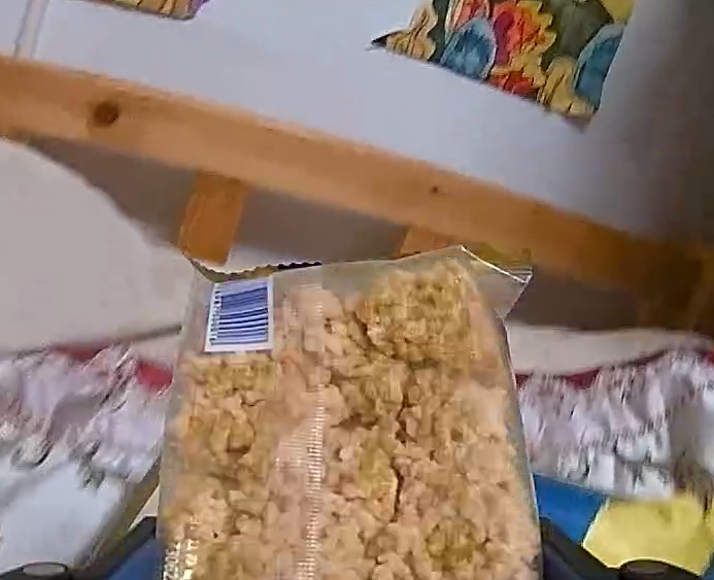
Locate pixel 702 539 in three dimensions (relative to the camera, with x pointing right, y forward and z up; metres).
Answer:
(0.228, 0.448, -0.160)

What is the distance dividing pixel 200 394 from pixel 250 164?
0.485m

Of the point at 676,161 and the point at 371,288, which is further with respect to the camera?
the point at 676,161

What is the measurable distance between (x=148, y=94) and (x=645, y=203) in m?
0.511

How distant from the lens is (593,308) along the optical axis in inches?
28.80

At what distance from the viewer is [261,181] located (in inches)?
24.63

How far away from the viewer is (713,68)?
0.733m

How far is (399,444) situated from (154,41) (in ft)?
1.886

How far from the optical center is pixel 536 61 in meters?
0.702

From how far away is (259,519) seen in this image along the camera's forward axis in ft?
0.430

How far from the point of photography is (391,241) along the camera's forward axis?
67.4 centimetres

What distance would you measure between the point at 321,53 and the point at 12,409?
411 millimetres

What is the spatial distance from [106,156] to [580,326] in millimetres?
469

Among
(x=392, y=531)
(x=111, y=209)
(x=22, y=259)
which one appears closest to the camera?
(x=392, y=531)

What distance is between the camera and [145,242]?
1.856 ft

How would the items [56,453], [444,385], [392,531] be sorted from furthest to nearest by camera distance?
[56,453] → [444,385] → [392,531]

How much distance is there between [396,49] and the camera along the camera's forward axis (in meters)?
0.673

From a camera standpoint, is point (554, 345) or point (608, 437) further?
point (554, 345)

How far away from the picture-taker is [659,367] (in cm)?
60.0

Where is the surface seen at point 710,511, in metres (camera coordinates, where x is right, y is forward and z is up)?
(0.238, 0.459, -0.145)

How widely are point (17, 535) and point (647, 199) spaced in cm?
67.8

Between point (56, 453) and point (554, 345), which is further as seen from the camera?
point (554, 345)

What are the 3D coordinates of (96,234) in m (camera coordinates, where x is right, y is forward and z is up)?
(-0.191, 0.538, 0.043)
